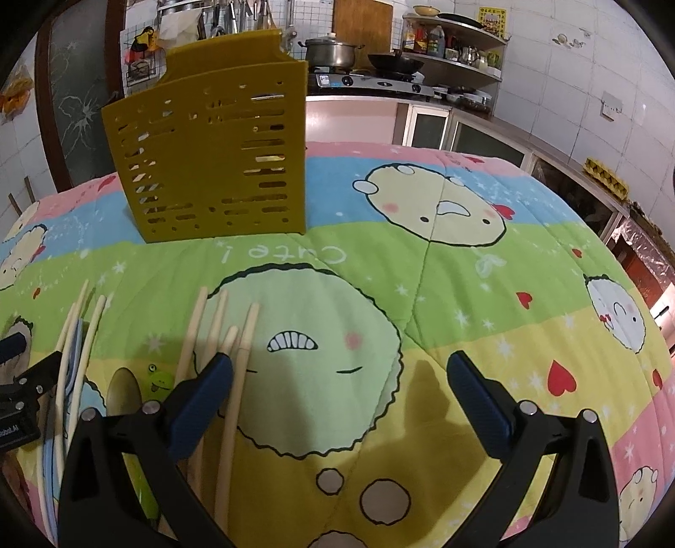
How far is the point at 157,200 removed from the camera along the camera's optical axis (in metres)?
0.161

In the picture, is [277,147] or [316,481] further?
[277,147]

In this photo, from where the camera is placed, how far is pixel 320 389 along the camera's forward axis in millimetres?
115

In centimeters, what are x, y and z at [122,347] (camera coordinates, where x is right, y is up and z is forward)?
(-13.2, -4.4, 11.4)

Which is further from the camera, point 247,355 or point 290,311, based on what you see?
point 290,311

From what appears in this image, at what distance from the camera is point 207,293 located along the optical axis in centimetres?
14.8

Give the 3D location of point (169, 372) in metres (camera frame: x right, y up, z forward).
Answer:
(-0.089, -0.051, 0.110)

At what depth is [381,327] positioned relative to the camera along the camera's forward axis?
0.141 meters

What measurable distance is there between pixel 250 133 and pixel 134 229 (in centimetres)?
15.6

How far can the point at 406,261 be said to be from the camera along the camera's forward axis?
17.7 cm

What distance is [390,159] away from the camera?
0.293 m

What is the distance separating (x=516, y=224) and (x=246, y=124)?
0.849 ft

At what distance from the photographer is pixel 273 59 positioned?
0.155 m

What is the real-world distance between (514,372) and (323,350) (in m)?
0.111

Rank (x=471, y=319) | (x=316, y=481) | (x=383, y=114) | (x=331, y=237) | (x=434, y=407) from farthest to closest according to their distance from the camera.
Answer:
(x=383, y=114), (x=331, y=237), (x=471, y=319), (x=434, y=407), (x=316, y=481)

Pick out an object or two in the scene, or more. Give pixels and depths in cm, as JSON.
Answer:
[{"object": "yellow slotted utensil holder", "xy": [215, 160], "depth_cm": 15.0}]

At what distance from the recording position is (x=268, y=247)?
0.603 feet

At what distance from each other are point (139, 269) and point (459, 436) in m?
0.237
